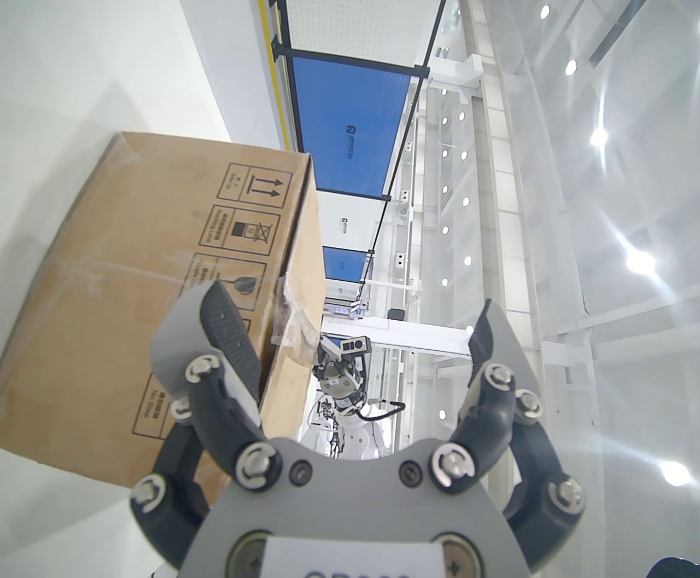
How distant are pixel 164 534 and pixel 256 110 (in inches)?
89.95

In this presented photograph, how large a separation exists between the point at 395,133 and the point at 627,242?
3.886m

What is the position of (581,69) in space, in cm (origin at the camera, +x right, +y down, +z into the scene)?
(405.0, -396.1, 421.4)

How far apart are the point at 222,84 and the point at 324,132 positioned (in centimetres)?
129.1

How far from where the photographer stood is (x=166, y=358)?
3.10 inches

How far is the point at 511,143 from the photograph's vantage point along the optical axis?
5.921 metres

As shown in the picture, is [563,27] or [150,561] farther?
[563,27]

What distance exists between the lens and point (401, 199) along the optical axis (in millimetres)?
7642

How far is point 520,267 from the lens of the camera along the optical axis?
212.61 inches

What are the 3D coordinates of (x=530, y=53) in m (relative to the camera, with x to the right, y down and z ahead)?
(3.912, -5.337, 5.423)

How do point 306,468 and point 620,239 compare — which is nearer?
point 306,468

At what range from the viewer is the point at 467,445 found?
66 mm

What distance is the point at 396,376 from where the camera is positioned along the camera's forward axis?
7.164 metres

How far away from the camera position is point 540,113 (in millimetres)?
5246

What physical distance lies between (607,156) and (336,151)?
446.4 cm

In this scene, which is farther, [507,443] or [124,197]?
[124,197]

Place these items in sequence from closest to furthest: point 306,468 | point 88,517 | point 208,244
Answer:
point 306,468 → point 208,244 → point 88,517

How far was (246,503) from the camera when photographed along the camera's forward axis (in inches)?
2.07

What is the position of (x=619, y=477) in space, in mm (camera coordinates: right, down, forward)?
(3680, 2650, 3241)

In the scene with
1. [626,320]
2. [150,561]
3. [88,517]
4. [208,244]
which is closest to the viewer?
[208,244]

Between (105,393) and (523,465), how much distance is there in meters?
0.206

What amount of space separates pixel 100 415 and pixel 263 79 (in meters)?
2.358

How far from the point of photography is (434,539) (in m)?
0.048
